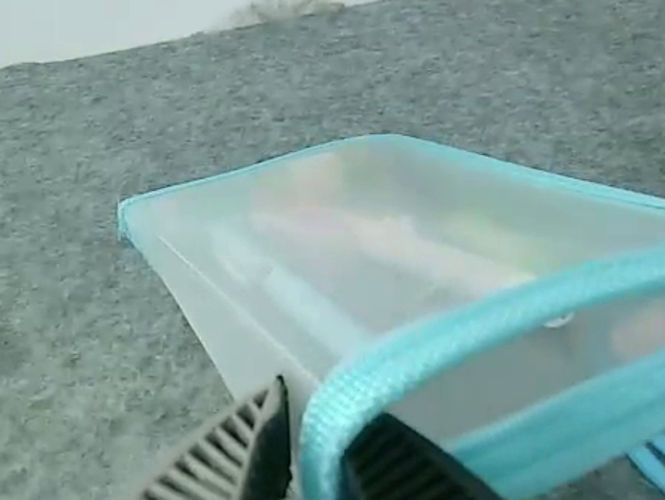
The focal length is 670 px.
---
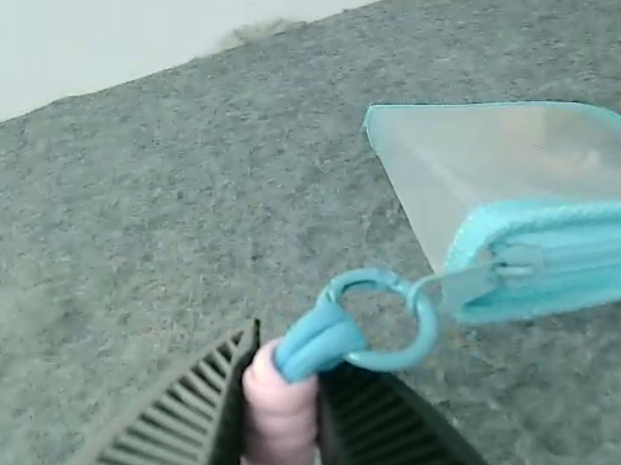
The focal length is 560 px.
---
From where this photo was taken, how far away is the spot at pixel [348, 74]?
roughly 377 millimetres
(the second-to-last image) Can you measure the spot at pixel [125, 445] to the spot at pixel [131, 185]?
roughly 140 millimetres
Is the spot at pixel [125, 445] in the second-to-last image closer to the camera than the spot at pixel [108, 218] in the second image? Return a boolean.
true
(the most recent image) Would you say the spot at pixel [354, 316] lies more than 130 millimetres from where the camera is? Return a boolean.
true
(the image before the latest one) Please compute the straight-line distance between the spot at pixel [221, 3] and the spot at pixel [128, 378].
roughly 255 millimetres
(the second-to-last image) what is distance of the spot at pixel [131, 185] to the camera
roughly 322 millimetres
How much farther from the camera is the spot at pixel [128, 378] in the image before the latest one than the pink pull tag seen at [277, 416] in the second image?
136 millimetres
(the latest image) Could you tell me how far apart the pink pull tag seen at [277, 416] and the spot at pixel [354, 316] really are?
roughly 141 millimetres
